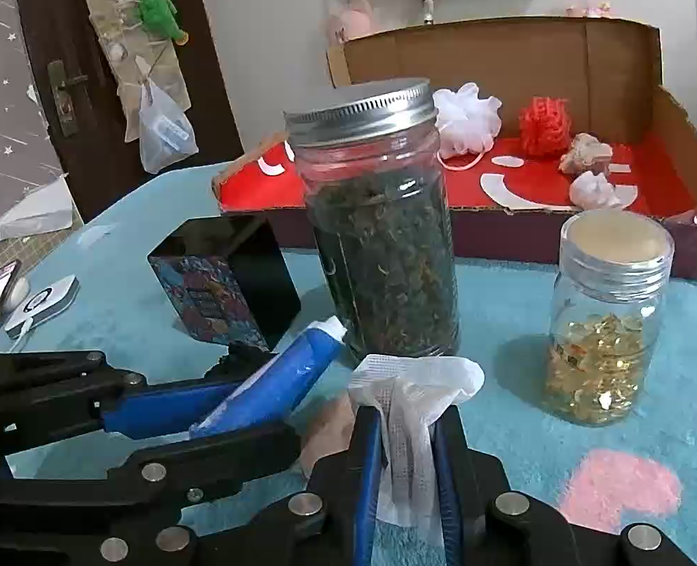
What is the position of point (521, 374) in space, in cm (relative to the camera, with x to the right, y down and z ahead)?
(7.7, 4.1, 18.1)

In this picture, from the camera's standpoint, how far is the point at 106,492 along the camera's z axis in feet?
0.28

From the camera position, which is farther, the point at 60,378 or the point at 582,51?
the point at 582,51

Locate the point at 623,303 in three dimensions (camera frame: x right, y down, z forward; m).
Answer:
(0.086, 0.005, 0.116)

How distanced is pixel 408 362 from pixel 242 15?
1758 millimetres

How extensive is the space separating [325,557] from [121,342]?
277 millimetres

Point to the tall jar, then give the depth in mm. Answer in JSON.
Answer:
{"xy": [383, 227], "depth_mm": 155}

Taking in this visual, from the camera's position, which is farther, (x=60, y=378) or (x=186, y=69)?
(x=186, y=69)

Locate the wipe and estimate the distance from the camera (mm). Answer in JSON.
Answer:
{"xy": [408, 416], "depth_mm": 111}

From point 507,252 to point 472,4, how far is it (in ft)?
3.91

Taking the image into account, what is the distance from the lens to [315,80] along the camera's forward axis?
4.863ft

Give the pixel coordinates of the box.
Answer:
(695, 199)

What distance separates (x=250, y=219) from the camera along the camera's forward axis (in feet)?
0.76

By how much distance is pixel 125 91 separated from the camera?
1235 millimetres

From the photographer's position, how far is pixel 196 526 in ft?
0.51

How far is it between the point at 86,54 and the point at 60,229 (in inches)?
23.06

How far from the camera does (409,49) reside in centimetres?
43.5

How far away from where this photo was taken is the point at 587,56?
0.34 m

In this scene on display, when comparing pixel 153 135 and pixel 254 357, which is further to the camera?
pixel 153 135

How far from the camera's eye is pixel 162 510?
0.296 ft

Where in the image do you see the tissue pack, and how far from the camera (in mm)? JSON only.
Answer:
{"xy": [285, 374], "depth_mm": 131}
